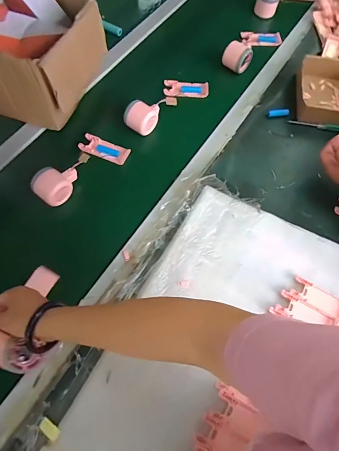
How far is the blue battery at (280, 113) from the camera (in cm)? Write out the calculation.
Edges: (267, 114), (289, 112)
Actual span ≈ 5.2 cm
Span in the image = sqrt((289 - 267)^2 + (114 - 112)^2) = 22 px
Focal length ≈ 310 px
Depth = focal length * actual span / span in the image = 310 * 5.2 / 22 = 73.3 cm
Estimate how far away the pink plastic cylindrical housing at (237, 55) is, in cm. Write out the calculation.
Edges: (244, 43), (229, 70)
Actual span ≈ 7.5 cm
Span in the image = sqrt((244 - 229)^2 + (70 - 43)^2) = 31 px
Depth = focal length * actual span / span in the image = 310 * 7.5 / 31 = 75.0 cm
